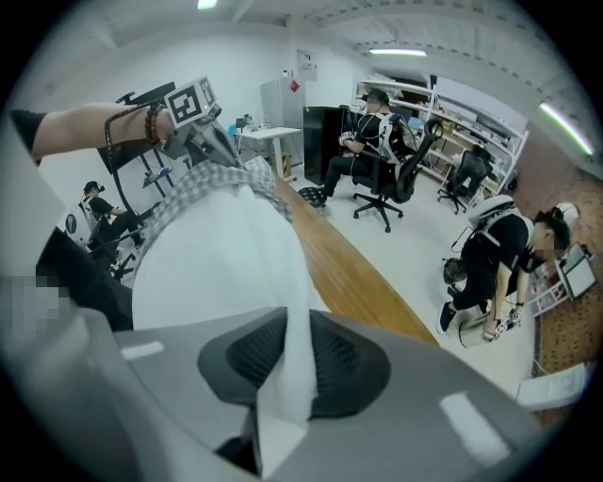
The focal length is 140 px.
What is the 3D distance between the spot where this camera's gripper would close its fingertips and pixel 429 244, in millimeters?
1770

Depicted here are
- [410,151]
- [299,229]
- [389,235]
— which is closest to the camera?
[299,229]

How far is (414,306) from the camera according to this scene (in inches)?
33.82

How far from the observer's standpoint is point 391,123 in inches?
32.71

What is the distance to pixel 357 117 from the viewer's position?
1612 mm

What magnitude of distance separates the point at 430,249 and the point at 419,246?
0.130 meters

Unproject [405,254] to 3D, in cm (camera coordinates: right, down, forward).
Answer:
(98.6, 16.1, 116.4)

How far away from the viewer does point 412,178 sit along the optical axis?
3.318 feet

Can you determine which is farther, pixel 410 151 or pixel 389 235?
pixel 389 235

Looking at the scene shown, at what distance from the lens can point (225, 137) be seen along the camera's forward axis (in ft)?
0.832

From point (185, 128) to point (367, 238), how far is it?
1.430 m

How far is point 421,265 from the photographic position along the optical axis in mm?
1078

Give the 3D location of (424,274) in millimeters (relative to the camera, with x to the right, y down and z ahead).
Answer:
(1101, 328, 1017)

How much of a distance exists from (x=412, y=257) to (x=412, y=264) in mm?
78

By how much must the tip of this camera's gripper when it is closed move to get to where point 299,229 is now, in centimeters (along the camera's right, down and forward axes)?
(0.3, -8.0, 35.2)

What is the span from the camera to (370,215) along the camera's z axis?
1523 millimetres

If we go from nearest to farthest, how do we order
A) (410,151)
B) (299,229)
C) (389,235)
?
(299,229)
(410,151)
(389,235)

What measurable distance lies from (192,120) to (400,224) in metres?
1.811

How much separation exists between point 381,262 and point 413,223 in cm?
77.7

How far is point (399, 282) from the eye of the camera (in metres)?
0.997

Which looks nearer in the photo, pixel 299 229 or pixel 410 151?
pixel 299 229

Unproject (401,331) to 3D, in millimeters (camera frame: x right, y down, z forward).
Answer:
(225, 210, 245)

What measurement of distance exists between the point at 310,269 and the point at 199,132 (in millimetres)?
377

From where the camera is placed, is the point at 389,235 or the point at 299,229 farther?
the point at 389,235

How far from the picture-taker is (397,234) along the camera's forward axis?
51.98 inches
